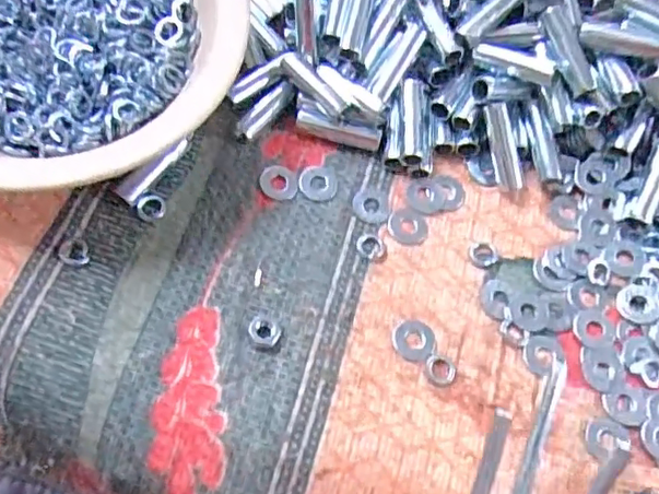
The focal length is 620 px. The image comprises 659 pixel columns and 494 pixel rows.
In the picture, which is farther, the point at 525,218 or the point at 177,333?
the point at 525,218

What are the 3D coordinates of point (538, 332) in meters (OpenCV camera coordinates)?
(0.094, 0.039, 0.286)

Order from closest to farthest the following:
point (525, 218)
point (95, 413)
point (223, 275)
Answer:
point (95, 413) < point (223, 275) < point (525, 218)

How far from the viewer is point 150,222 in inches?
10.97

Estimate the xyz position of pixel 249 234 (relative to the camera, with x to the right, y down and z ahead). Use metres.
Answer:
(-0.037, -0.006, 0.286)

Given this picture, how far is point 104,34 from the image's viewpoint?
0.28 m

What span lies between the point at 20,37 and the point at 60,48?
2.8 cm

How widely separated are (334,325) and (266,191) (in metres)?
0.07

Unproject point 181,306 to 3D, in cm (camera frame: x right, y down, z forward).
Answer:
(-6.4, 2.6, 26.7)

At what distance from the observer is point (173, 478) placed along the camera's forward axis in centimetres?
24.4

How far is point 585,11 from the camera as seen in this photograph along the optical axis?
30.3cm

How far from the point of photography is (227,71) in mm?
264

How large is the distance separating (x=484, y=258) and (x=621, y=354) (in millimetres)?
72

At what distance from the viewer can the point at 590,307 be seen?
0.29 m

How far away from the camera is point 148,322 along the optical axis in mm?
261

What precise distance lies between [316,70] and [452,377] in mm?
159

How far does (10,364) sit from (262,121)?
0.15 metres

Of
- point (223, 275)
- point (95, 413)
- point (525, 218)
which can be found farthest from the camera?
point (525, 218)

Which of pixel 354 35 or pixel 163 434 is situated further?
pixel 354 35

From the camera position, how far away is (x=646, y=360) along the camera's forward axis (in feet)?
0.93

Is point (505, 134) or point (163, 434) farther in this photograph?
point (505, 134)

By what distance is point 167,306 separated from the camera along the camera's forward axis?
266 millimetres

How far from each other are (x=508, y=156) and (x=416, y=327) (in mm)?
95
